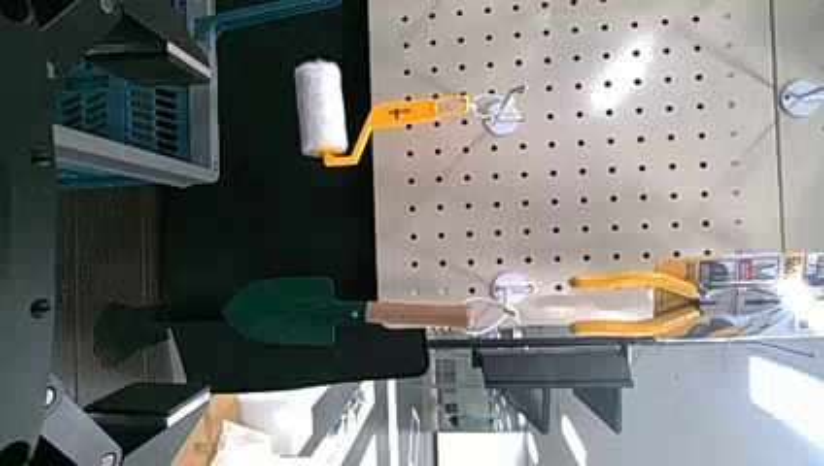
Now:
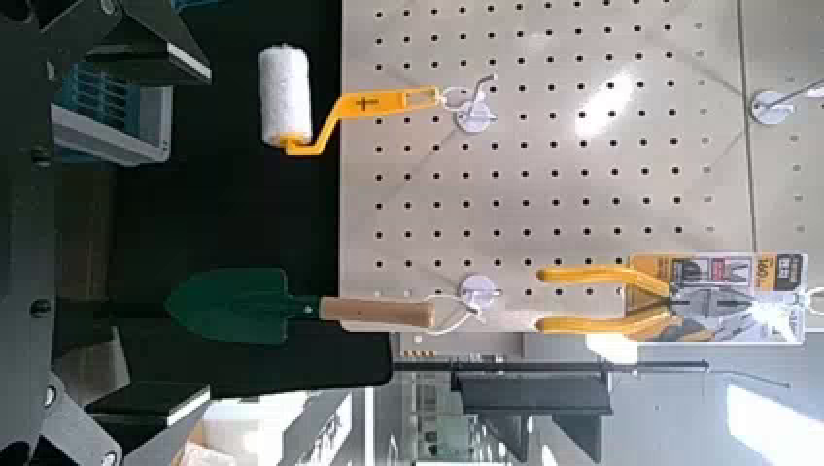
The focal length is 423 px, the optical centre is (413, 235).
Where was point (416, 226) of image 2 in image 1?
[449, 227]
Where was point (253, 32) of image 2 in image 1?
[286, 43]
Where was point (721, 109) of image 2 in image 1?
[752, 102]
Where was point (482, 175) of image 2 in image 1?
[512, 176]
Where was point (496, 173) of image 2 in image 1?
[525, 174]
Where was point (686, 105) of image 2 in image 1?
[715, 99]
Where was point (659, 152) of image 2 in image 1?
[687, 147]
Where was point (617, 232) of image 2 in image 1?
[644, 227]
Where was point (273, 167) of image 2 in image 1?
[311, 175]
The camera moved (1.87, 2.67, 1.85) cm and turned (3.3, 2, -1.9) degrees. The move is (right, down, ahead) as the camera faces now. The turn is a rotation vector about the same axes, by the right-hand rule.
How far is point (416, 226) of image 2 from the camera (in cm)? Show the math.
Same point in image 1: (449, 227)
Lens distortion: small
Without the rotation = (449, 227) rotated by (-3.3, -2, 1.9) degrees = (434, 252)
Disparity in y = 252 - 226 = 26 px
Pixels from centre = 252 - 235 = 17 px
Depth = (focal length * move down - pixels from centre * move ahead) / disparity = (423 * 2.67 - 17 * 1.85) / 26 = (1129.41 - 31.45) / 26 = 1097.96 / 26 = 42.2 cm
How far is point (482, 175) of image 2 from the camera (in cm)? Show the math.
Same point in image 1: (512, 176)
Lens distortion: small
Without the rotation = (512, 176) rotated by (-3.3, -2, 1.9) degrees = (497, 204)
Disparity in y = 204 - 175 = 29 px
Pixels from centre = 204 - 235 = -31 px
Depth = (focal length * move down - pixels from centre * move ahead) / disparity = (423 * 2.67 - (-31) * 1.85) / 29 = (1129.41 - (-57.35)) / 29 = 1186.76 / 29 = 40.9 cm
